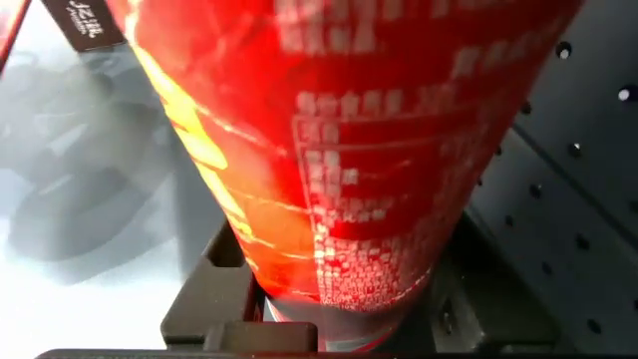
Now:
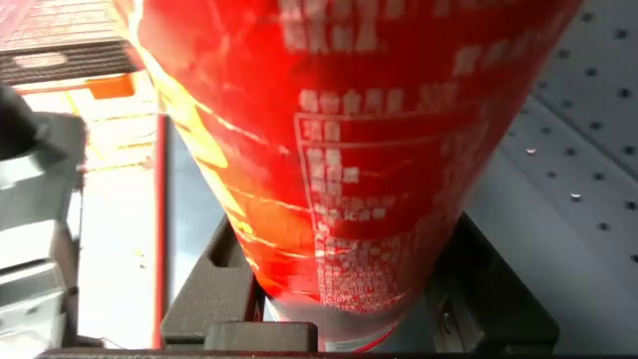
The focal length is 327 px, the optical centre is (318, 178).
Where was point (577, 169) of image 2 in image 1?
[505, 179]
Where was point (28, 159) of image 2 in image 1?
out of view
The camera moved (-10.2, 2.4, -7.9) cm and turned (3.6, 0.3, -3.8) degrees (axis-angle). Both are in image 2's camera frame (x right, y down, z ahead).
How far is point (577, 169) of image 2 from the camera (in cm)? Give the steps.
In image 1: (505, 179)
Lens distortion: small
Corrected for the turn = (505, 179) rotated by (-3.6, -0.3, 3.8) degrees = (502, 212)
Disparity in x = 502 - 577 = -75 px
Pixels from centre = 502 - 318 = 184 px
Depth = (focal length · move right - pixels from centre · move ahead) / disparity = (327 · (-10.2) - 184 · (-7.9)) / (-75) = (-3335.4 - (-1453.6)) / (-75) = -1881.8 / (-75) = 25.1 cm
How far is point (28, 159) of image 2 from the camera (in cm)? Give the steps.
In image 1: out of view, so can't triangulate
Depth by eye ≈ 41.5 cm
